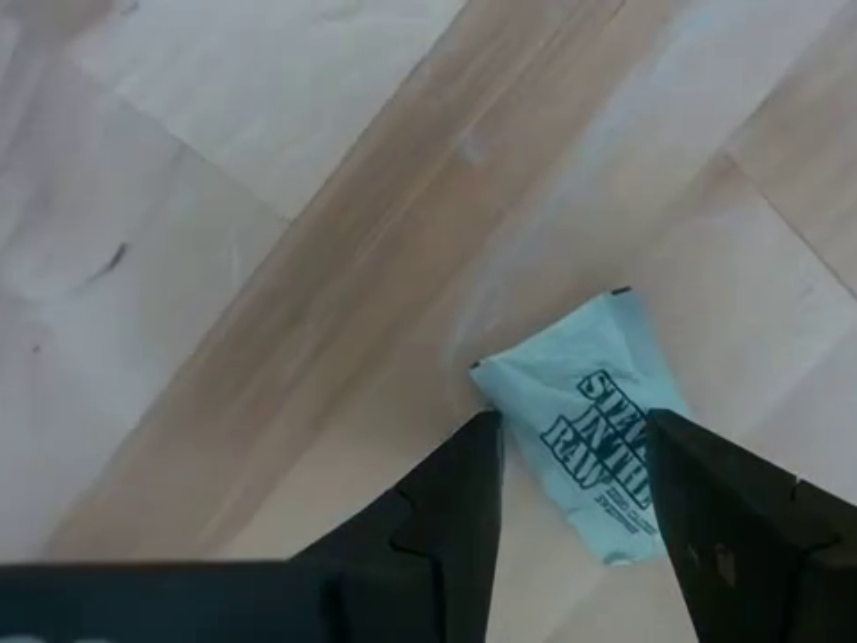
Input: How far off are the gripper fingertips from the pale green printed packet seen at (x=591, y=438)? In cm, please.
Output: 0.5
